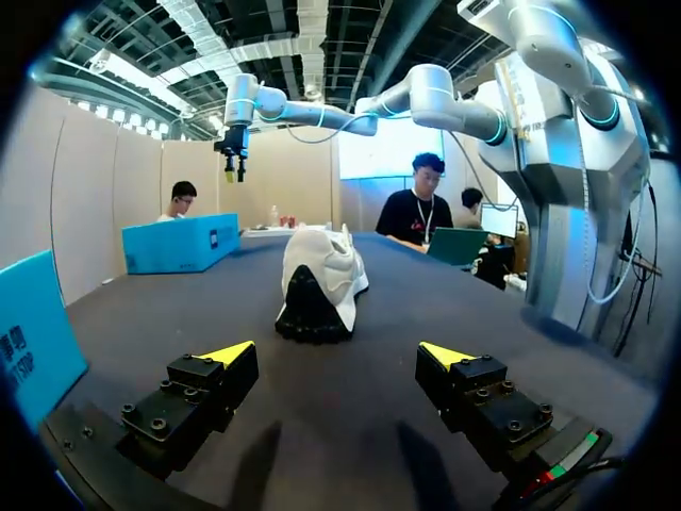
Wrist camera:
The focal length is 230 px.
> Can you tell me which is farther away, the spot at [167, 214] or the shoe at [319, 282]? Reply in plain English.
Of the spot at [167, 214] and the shoe at [319, 282], the more remote from the camera is the spot at [167, 214].
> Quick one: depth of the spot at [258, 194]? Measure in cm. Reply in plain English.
The estimated depth of the spot at [258, 194] from the camera is 248.9 centimetres.
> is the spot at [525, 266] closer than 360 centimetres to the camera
yes
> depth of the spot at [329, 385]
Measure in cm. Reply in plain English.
The distance between the lens and the spot at [329, 385] is 17.3 centimetres.
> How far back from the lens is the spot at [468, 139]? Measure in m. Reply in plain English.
Relative to the camera, the spot at [468, 139] sits at a depth of 2.152 metres.
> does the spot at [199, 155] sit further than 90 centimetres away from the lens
yes
